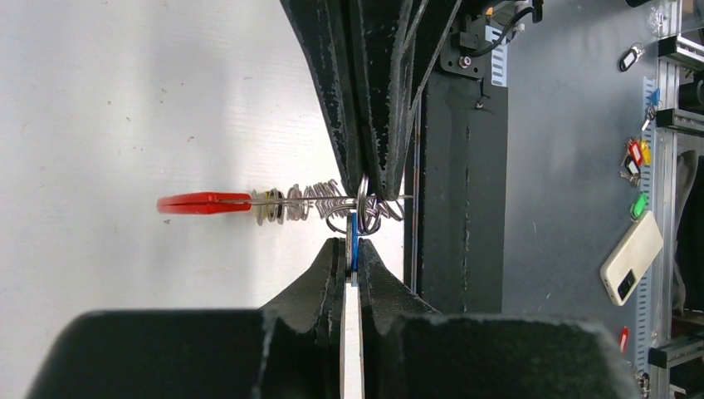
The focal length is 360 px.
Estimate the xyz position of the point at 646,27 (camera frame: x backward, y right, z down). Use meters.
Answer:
(-0.618, 0.503, -0.303)

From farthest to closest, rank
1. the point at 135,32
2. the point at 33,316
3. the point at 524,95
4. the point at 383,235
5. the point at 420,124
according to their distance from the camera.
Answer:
1. the point at 524,95
2. the point at 420,124
3. the point at 383,235
4. the point at 135,32
5. the point at 33,316

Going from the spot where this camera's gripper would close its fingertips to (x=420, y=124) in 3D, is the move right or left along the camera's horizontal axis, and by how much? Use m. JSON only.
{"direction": "right", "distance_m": 0.075}

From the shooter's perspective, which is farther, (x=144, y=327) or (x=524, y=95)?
(x=524, y=95)

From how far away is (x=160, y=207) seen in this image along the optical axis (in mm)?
294

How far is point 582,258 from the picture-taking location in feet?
1.80

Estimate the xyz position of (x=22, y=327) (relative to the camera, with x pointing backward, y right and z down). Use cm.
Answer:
(-25.7, -24.1, 9.0)

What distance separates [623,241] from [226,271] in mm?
621

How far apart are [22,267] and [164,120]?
0.15 m

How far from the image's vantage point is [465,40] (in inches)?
16.43

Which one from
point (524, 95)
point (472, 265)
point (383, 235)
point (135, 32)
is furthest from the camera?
point (524, 95)

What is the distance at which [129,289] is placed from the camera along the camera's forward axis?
28.6 cm

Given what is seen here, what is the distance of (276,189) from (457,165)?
0.22 meters

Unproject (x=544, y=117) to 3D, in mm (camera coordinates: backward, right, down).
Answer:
(-504, 264, -120)

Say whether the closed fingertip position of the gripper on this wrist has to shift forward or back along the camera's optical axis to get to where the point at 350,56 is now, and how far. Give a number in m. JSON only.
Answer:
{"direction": "back", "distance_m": 0.076}

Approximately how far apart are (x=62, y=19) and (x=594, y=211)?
26.67 inches

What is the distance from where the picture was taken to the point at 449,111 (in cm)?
42.8

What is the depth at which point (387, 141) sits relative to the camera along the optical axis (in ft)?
0.28

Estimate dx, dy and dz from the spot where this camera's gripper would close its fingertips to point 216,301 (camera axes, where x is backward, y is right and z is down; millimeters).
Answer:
(-166, -122, 68)

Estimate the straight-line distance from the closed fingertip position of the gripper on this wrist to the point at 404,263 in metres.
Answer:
0.27

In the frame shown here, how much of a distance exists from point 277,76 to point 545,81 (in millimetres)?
383

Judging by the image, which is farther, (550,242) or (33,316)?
(550,242)

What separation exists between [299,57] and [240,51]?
0.179ft

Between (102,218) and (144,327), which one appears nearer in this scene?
(144,327)

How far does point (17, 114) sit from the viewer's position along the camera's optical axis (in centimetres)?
25.3

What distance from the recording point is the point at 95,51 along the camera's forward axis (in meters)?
0.27

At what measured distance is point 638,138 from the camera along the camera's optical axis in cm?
61.5
